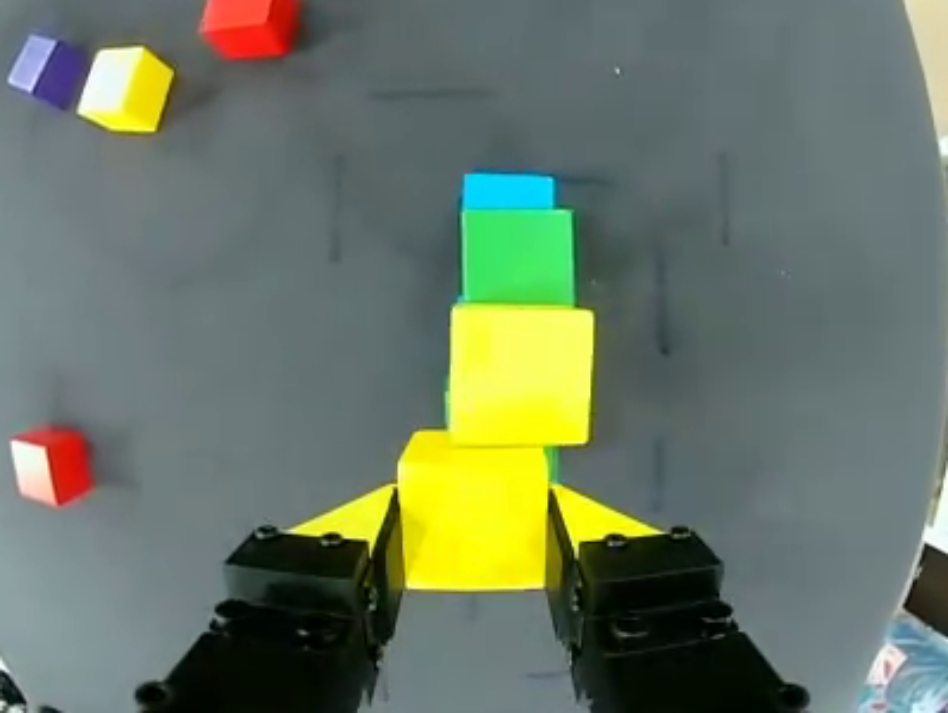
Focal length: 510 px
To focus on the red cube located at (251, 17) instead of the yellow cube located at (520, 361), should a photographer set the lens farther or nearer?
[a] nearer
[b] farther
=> b
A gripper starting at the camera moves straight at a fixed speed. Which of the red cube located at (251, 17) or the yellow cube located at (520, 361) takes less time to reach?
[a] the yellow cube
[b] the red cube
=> a
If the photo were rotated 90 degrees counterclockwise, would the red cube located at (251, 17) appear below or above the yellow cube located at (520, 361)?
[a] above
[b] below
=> b
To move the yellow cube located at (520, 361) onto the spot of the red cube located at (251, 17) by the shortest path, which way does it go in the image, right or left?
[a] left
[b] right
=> a
